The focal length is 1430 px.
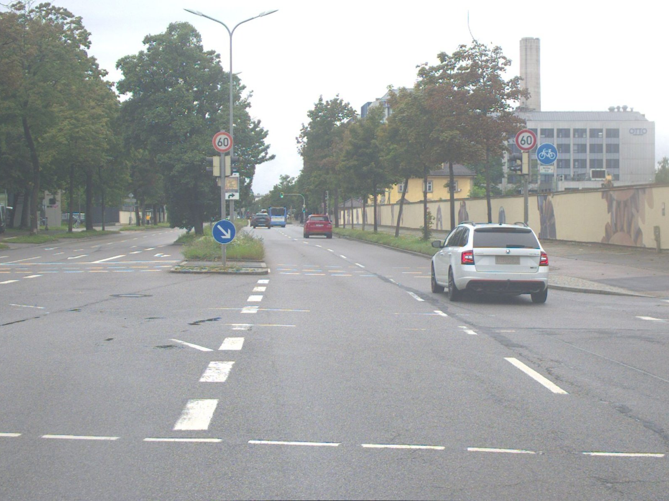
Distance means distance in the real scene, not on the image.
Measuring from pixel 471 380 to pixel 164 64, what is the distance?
197ft

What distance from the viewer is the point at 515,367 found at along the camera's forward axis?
14739mm

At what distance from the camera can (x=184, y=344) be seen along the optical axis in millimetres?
16517

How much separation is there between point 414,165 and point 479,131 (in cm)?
2944

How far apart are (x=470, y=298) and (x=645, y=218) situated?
86.6ft

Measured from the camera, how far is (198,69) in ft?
236

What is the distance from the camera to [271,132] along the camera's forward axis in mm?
75019

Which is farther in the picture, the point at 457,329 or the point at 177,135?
the point at 177,135

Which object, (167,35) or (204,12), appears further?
(167,35)

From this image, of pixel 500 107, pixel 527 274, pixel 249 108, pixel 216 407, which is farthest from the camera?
pixel 249 108

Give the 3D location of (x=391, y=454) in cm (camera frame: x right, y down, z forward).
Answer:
(37, 131, 924)

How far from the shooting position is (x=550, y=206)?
220 ft

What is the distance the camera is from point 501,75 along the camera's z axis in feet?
141

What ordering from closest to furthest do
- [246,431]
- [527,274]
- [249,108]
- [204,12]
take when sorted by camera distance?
[246,431] → [527,274] → [204,12] → [249,108]

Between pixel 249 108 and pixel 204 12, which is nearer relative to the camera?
pixel 204 12

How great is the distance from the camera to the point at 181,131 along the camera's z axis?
71268mm

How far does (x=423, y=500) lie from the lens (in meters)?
7.82

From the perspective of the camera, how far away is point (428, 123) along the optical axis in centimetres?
5368

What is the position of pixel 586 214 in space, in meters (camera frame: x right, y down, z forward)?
(10.45, -1.47, 59.61)

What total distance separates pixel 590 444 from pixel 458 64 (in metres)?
44.3

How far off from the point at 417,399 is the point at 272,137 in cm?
6292

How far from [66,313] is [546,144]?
20.8 metres

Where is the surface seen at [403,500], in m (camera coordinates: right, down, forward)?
(0.37, 1.34, 7.74)
